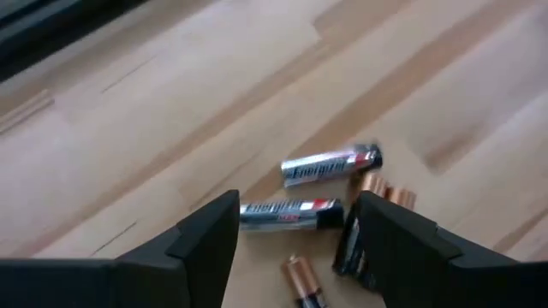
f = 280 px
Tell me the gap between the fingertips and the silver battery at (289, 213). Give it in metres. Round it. 0.02 metres
